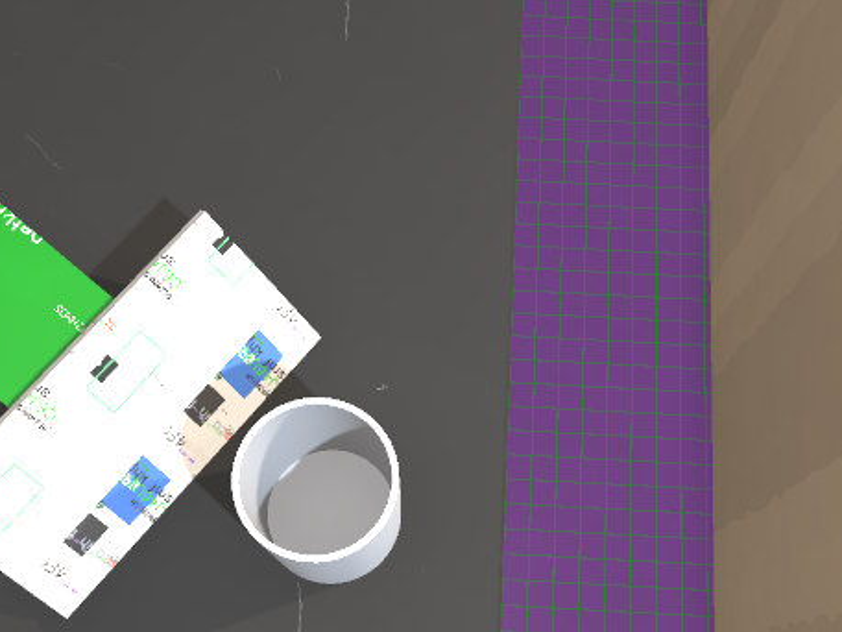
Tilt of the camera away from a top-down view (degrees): 19
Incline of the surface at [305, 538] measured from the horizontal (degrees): 0
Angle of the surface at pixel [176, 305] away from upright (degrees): 47
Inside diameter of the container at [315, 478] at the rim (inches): 2.4
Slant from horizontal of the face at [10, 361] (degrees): 0
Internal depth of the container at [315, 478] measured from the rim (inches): 3.3
